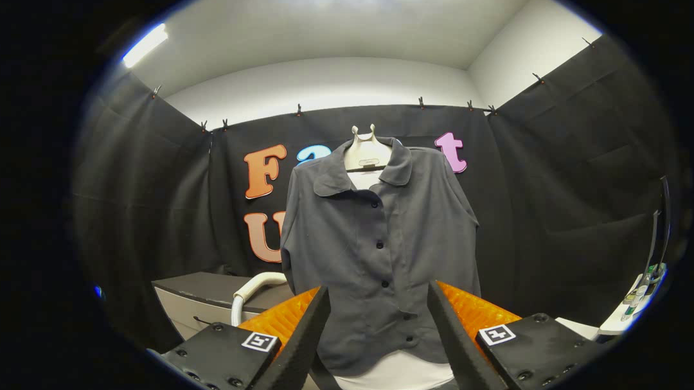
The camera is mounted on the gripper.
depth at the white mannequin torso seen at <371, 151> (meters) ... 0.545
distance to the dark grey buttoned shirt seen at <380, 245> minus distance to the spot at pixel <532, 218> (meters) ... -0.443
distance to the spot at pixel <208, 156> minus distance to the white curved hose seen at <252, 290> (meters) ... 0.733
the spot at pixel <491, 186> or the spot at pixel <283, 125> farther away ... spot at pixel <283, 125>
